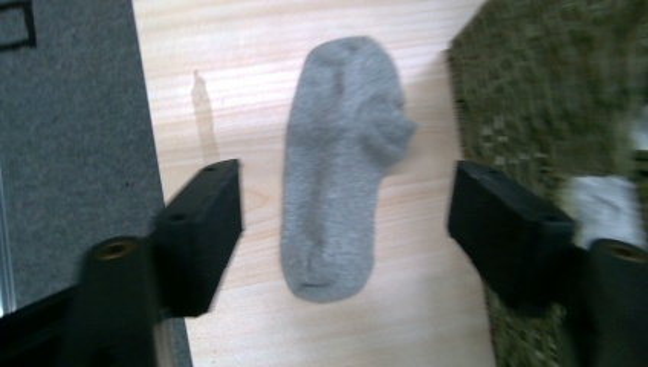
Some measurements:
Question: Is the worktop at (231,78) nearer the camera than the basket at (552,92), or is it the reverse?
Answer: The basket is closest.

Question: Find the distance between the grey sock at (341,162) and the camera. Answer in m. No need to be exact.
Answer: The camera is 0.18 metres from the grey sock at (341,162).

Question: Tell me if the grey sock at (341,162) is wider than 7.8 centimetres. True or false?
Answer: false

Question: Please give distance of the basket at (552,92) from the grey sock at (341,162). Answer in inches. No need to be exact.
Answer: That's roughly 4 inches.

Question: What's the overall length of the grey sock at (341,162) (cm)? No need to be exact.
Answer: About 16 centimetres, I think.

